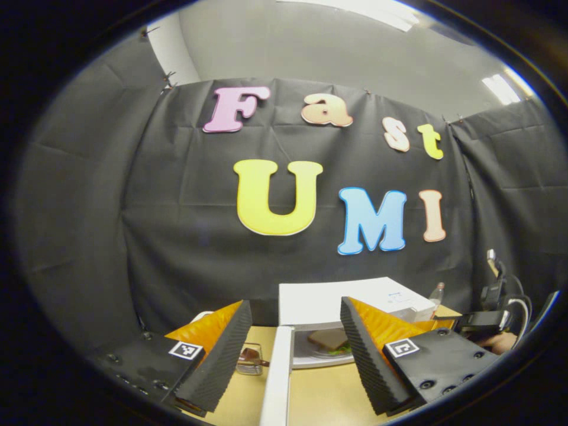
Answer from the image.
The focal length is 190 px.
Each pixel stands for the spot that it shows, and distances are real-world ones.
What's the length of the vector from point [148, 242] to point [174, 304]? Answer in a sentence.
They're about 316 millimetres apart.
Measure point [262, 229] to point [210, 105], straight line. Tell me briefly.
roughly 742 millimetres
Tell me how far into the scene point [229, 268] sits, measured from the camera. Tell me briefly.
About 653 millimetres from the camera.
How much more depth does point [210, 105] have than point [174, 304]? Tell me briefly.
Around 126 millimetres deeper.
